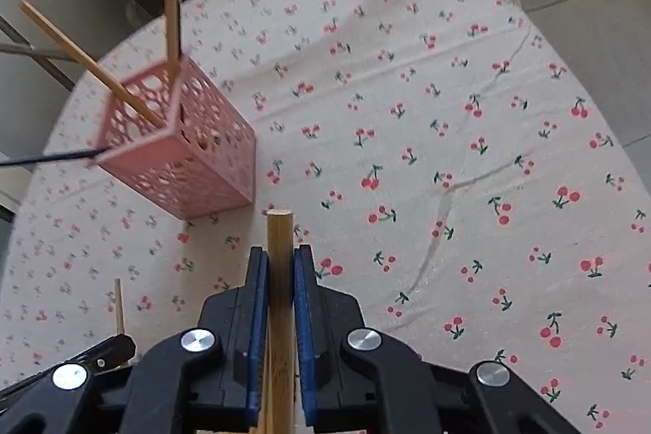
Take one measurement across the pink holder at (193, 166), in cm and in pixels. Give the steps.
Real span ~ 9.4 cm
Edge pixels: (146, 197), (222, 92)
Span in the image = sqrt((222 - 146)**2 + (197 - 92)**2) = 130 px
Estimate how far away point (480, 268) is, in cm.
20.6
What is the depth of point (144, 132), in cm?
29.8
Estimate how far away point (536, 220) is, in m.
0.20
